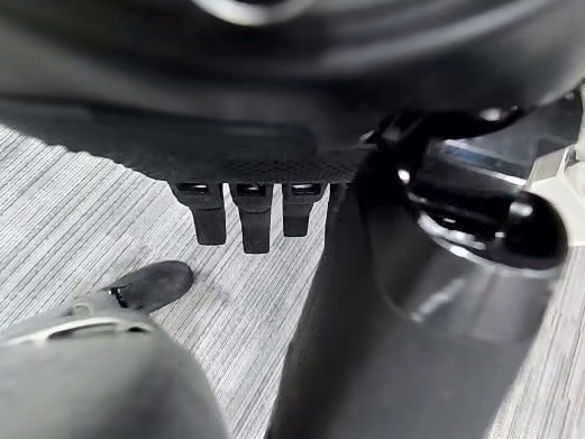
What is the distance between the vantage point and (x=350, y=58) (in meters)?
0.05

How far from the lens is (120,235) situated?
56.7 centimetres

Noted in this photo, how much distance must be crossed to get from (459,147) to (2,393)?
22.2 cm

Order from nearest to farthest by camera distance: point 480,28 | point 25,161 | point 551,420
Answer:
point 480,28 → point 25,161 → point 551,420

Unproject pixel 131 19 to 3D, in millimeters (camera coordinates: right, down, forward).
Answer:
(-23, -28, 49)

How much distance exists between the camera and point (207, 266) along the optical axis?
2.016 feet

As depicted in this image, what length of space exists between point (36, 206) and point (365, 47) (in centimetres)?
62.1

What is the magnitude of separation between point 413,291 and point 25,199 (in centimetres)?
63.2

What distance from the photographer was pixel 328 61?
0.169 feet

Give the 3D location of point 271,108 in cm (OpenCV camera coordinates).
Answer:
(-0.4, -1.9, 5.9)

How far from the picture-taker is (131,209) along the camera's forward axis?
0.58 metres

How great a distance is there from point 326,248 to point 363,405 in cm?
3.1

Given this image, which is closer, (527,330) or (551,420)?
(527,330)

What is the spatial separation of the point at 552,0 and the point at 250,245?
6.89 inches

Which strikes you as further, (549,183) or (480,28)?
(549,183)

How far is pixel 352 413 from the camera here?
0.213ft

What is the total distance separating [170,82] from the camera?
56 mm

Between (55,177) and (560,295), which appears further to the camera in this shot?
(560,295)

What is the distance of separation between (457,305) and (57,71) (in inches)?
2.85

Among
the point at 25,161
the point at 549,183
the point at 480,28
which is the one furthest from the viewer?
the point at 549,183

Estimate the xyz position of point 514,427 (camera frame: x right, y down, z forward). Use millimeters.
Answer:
(564, 527, 843)

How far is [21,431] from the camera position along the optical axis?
136mm

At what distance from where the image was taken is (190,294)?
597 mm
